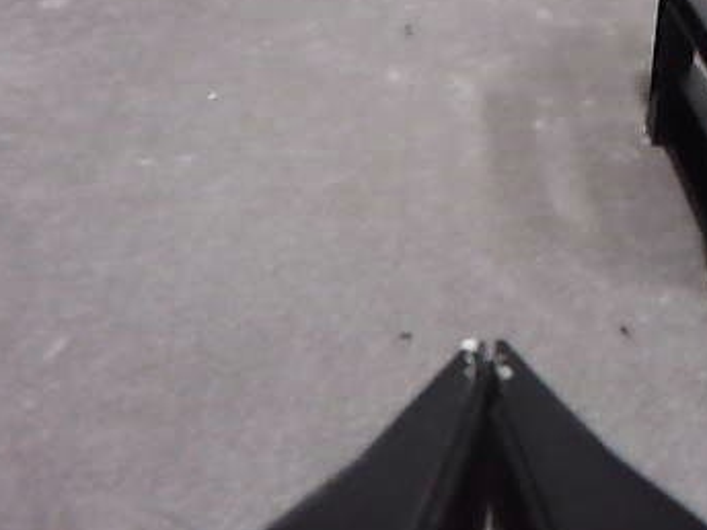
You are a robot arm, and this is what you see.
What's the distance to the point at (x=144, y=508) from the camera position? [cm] 27.4cm.
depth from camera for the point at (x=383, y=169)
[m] 0.396m.
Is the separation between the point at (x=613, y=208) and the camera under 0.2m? Nope.
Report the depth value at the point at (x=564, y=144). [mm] 398mm.
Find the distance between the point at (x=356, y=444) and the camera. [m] 0.282m.
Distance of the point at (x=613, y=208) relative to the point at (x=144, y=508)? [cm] 19.9cm.
